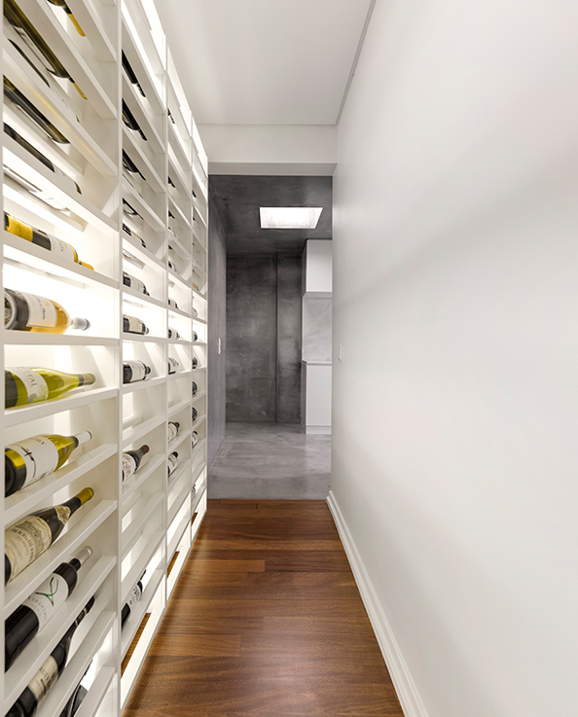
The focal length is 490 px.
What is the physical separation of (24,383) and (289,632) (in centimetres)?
155

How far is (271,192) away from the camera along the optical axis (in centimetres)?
459

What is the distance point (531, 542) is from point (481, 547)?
21 centimetres

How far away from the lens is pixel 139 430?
167cm

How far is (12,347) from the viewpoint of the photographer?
3.84ft

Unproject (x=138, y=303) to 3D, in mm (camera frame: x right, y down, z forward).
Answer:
(-541, -202, 1752)

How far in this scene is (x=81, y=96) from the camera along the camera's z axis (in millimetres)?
1222

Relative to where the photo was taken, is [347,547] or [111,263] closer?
[111,263]

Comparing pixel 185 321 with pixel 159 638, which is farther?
pixel 185 321

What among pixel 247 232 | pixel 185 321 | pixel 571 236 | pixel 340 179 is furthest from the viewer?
pixel 247 232

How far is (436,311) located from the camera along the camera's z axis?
1297mm

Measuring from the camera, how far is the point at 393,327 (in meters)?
1.77

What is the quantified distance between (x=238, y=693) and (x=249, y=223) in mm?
4989

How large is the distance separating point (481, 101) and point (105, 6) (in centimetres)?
103

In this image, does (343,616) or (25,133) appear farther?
(343,616)

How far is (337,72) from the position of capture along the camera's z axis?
2.77 metres

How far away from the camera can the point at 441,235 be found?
4.08 feet

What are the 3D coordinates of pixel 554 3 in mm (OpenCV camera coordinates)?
(412, -553, 730)

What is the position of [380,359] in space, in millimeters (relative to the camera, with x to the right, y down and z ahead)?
(374, 0, 1990)

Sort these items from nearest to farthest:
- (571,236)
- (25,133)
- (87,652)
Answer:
(571,236)
(25,133)
(87,652)

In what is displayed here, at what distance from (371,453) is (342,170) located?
1992mm

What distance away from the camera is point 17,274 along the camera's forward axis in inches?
45.3

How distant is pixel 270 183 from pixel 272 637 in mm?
3568
